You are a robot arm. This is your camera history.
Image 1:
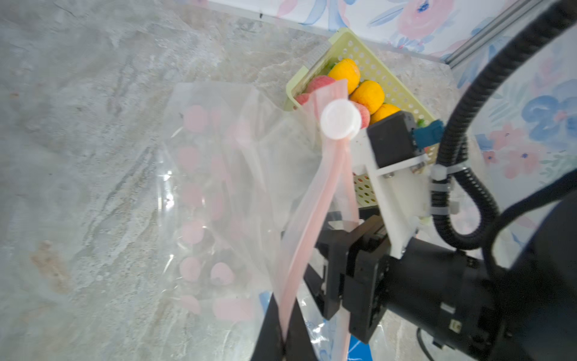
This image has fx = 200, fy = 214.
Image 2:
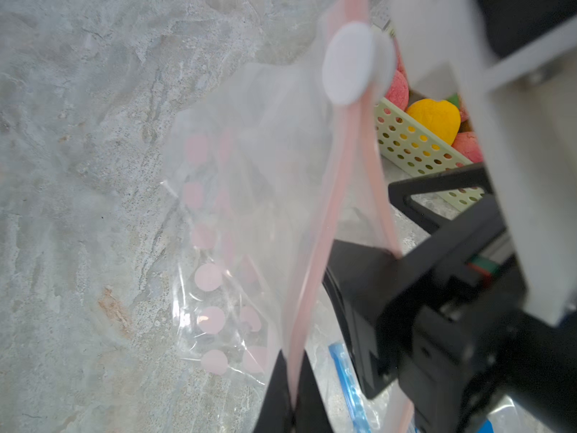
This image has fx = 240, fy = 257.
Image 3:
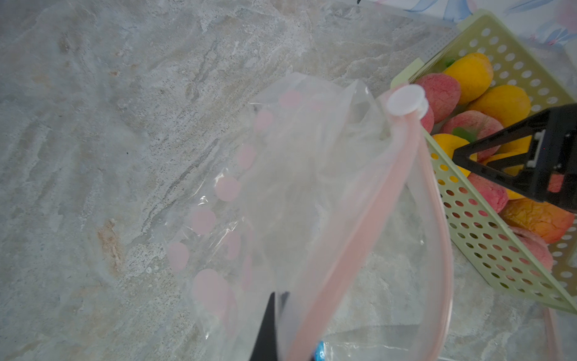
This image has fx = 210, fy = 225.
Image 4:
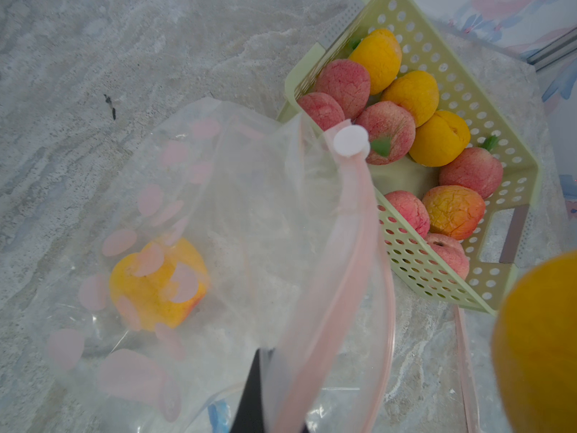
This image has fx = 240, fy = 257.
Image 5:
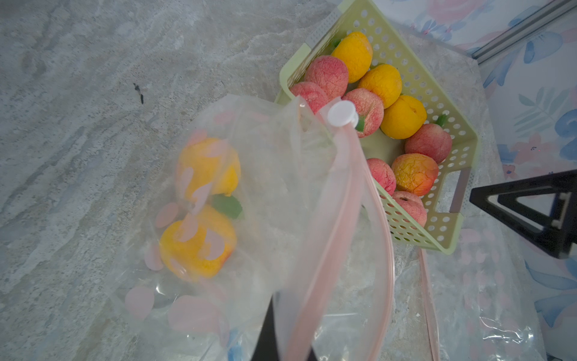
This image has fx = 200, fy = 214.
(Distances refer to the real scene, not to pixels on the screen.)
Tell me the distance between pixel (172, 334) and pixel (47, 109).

23.8 centimeters.

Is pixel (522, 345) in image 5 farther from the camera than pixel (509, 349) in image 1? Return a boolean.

True

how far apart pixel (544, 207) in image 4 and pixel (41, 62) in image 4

74.2 centimeters.

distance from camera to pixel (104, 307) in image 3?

20.2 centimeters.

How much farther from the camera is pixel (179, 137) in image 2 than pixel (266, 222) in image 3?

5.2 centimeters.

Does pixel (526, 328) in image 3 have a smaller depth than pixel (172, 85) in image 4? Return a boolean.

False

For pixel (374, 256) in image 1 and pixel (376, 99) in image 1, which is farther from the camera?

Pixel (376, 99) in image 1.

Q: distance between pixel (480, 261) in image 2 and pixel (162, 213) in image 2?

29.4 centimeters.

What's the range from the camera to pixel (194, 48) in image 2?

32.5 centimeters.

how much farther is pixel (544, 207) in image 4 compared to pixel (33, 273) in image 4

31.2 centimeters.

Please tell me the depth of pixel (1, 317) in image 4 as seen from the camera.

15.7 centimeters.

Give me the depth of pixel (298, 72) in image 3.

30.9 centimeters.

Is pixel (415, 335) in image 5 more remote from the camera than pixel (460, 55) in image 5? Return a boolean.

False

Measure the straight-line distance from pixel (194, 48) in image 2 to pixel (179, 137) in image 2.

11.9 centimeters.

